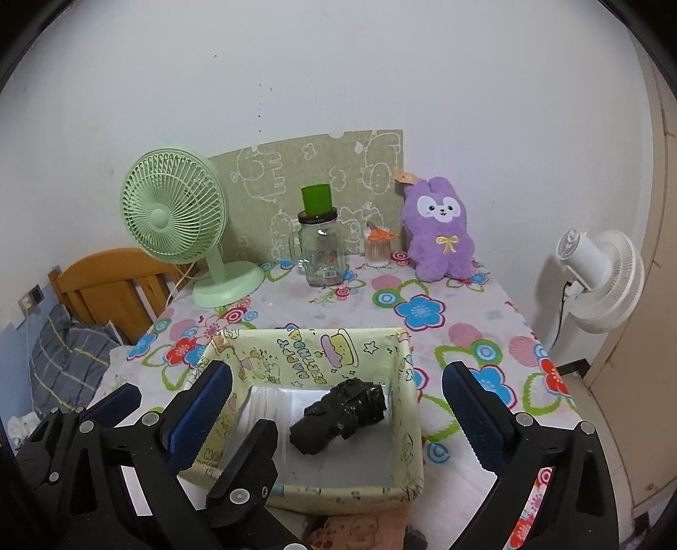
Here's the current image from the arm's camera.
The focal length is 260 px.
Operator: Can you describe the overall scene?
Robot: A table with a colourful flower-patterned cover stands against a pale wall, holding a fan, a jar, a soft toy and an open box. Another fan is off to the right, and part of a wooden headboard or chair back shows on the left. Dark gripper arms reach in from the bottom of the view.
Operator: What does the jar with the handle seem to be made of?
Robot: The jar looks like it is made of clear glass.
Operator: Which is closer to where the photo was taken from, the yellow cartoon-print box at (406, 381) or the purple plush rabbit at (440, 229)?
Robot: The yellow cartoon-print box
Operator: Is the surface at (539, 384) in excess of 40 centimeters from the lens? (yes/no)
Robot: No
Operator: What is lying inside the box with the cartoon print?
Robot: A crumpled black item
